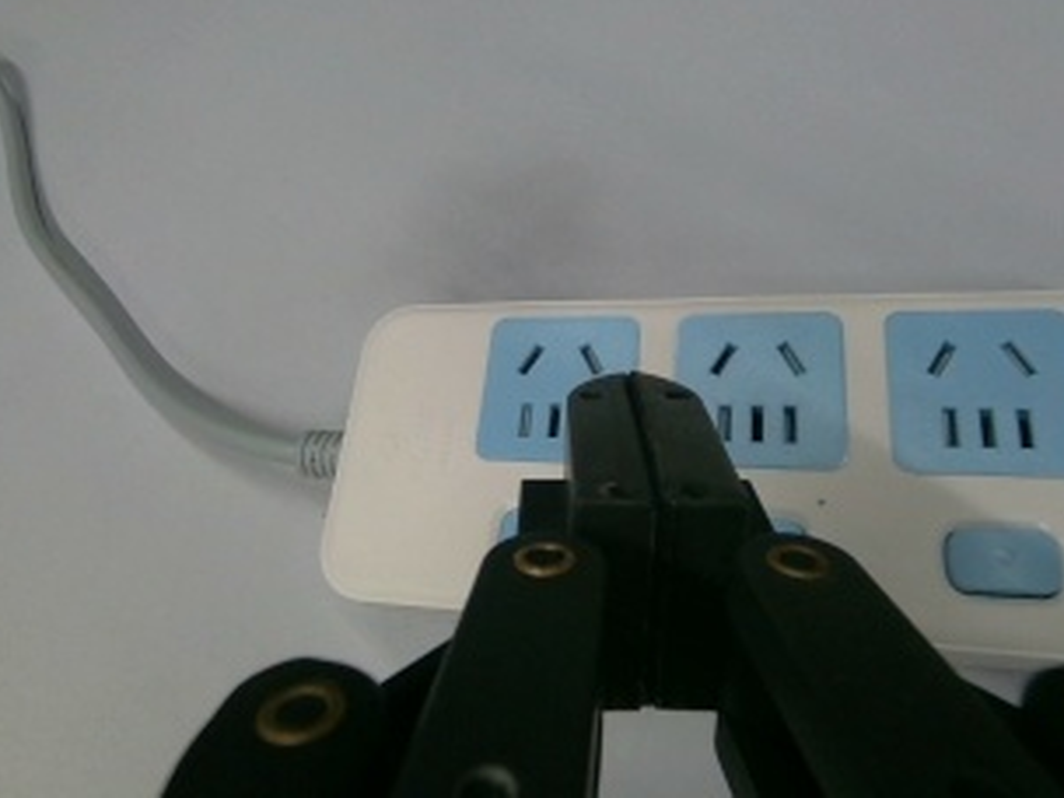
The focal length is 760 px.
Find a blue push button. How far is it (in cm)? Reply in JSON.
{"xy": [1006, 561], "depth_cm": 13.1}
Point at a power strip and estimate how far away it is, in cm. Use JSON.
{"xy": [950, 425], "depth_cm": 14.3}
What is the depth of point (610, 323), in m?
0.17
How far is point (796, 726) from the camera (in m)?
0.05
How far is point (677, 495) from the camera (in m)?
0.07
